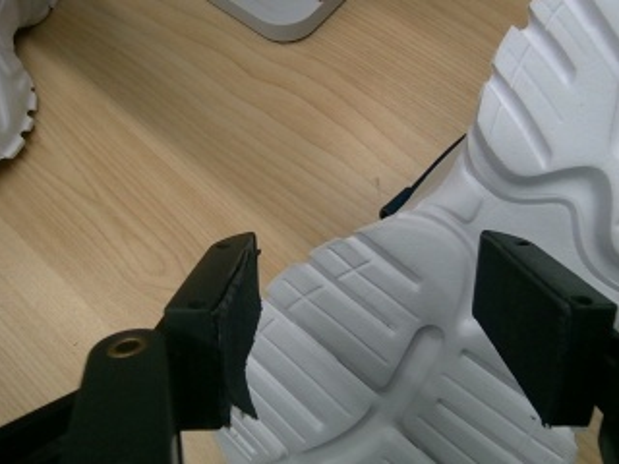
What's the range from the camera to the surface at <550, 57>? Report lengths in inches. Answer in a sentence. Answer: In this image, the depth of the surface at <550, 57> is roughly 4.3 in.
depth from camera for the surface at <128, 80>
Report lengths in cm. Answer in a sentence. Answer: The distance from the camera to the surface at <128, 80> is 24.5 cm.
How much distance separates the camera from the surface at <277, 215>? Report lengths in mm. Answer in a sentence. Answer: The surface at <277, 215> lies at roughly 215 mm from the camera.
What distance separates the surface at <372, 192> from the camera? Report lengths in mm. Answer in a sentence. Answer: From where the picture was taken, the surface at <372, 192> is about 216 mm away.
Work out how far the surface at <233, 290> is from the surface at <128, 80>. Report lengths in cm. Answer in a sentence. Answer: The vector from the surface at <233, 290> to the surface at <128, 80> has a length of 21.4 cm.
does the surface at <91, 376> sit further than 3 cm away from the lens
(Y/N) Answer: Y
